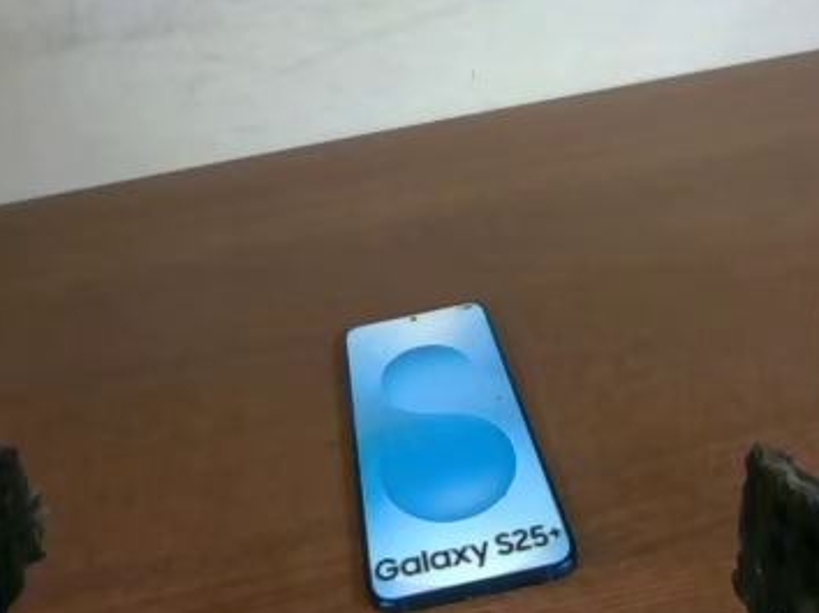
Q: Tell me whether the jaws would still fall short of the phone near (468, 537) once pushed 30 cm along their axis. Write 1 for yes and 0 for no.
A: 0
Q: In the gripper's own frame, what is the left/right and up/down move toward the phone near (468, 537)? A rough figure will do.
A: 1 in to the right, 6 in down.
